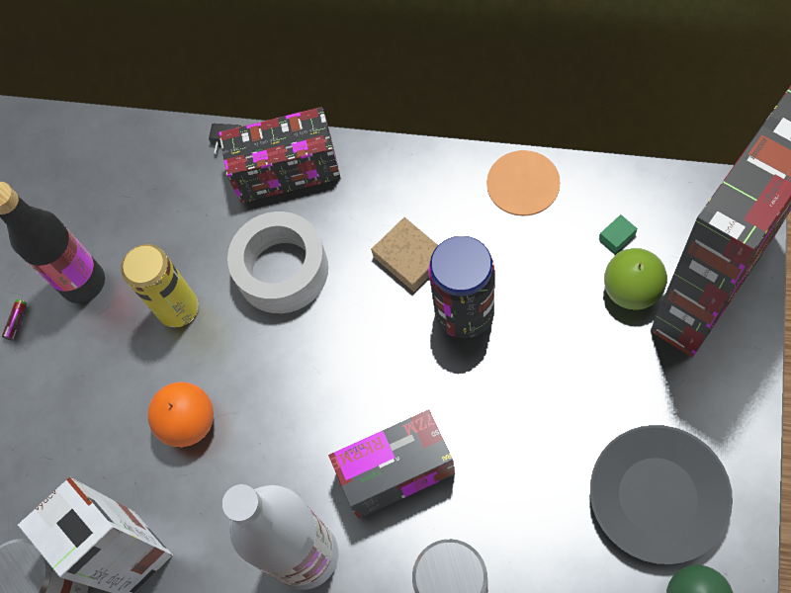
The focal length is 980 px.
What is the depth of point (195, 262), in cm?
124.0
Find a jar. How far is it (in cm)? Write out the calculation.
Location: (463, 286)
Edges: (430, 286), (494, 286)
Span in pixels = 494 - 430 = 64 px
True span ≈ 6.9 cm
Depth = focal length · true span / span in pixels = 980 · 6.9 / 64 = 105.7 cm
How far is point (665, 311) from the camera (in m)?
1.080
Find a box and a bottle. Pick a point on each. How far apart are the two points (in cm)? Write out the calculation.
Box: pixel (279, 155), depth ≈ 120.3 cm
Bottle: pixel (50, 248), depth ≈ 110.8 cm
Difference in the image plane ≈ 27.3 cm
Depth difference = 120.3 - 110.8 = 9.5 cm
Distance = √(difference in the image plane² + depth difference²) = √(27.3² + 9.5²) = 28.9 cm
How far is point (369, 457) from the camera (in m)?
1.053
